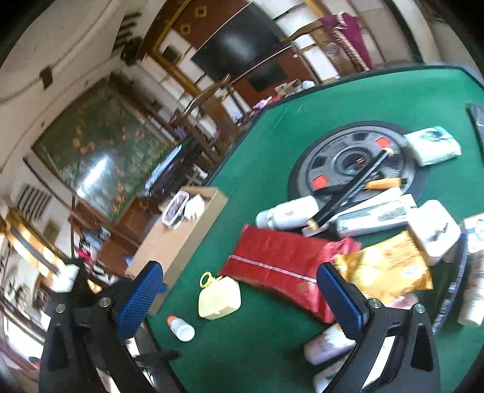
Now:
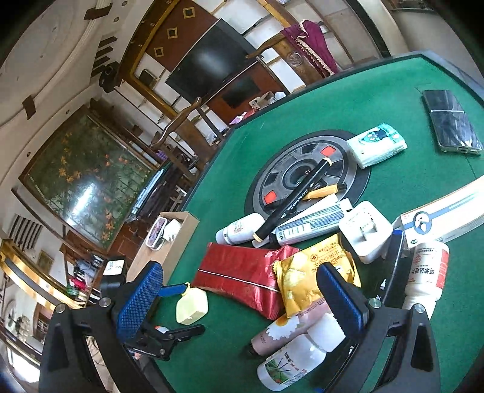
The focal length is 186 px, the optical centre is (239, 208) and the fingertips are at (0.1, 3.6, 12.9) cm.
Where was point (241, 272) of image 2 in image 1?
[292, 264]
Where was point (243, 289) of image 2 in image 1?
[297, 285]
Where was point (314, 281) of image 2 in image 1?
[390, 281]
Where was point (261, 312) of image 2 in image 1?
[315, 314]
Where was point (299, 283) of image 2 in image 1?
[374, 282]
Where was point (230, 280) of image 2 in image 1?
[278, 273]
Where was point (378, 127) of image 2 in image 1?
[434, 128]
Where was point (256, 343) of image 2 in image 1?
[314, 351]
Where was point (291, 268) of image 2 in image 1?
[363, 264]
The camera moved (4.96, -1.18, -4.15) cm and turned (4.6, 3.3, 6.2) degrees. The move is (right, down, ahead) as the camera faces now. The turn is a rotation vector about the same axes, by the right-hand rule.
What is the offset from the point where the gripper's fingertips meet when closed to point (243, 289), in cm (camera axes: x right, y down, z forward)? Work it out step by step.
In image 1: (297, 285)
Lens distortion: too large to triangulate
Depth ≈ 20.1 cm
Right of the camera ≈ 0.5 cm
Down from the camera ≈ 9.3 cm
Offset = (right, down, depth) - fingertips = (0.5, 9.3, 20.1) - (0.1, 3.6, 12.9) = (0.4, 5.7, 7.2) cm
If I closed now, would that point be between the fingertips? no
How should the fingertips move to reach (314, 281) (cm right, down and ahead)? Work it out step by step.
In image 1: (390, 281)
Lens distortion: too large to triangulate
Depth ≈ 14.1 cm
Right of the camera ≈ 6.4 cm
Down from the camera ≈ 6.2 cm
Offset = (right, down, depth) - fingertips = (6.4, 6.2, 14.1) - (0.1, 3.6, 12.9) = (6.3, 2.6, 1.2) cm
If I closed now, would that point be between the fingertips? no
